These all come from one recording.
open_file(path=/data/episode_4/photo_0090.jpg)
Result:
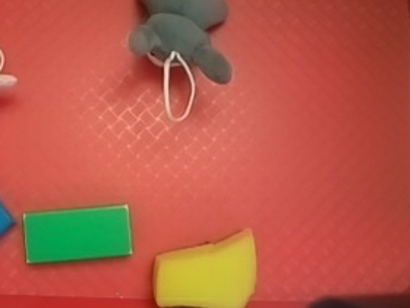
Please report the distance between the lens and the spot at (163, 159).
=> 0.303m.
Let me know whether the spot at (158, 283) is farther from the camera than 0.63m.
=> Nope.
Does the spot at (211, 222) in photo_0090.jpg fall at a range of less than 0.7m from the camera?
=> Yep.
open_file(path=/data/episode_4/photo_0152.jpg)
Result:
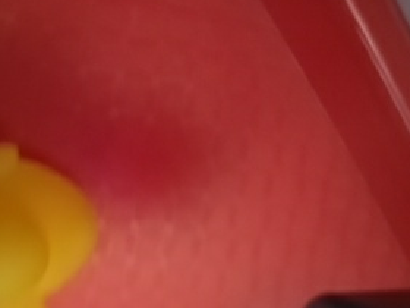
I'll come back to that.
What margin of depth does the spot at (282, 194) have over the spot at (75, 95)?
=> 0.021m.
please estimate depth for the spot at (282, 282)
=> 0.137m.
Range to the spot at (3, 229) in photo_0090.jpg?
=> 0.270m.
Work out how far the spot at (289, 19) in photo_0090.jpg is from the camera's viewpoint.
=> 0.333m.
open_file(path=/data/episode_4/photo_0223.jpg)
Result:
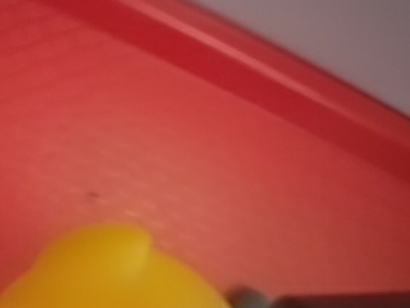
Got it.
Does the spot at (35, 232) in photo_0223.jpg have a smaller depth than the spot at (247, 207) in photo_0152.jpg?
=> Nope.
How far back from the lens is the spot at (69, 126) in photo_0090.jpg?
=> 0.295m.
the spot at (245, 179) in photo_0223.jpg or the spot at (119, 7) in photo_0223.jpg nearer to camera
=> The spot at (119, 7) in photo_0223.jpg.
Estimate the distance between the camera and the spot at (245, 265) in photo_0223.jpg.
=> 0.213m.
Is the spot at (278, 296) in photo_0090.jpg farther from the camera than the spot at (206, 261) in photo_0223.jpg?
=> Yep.
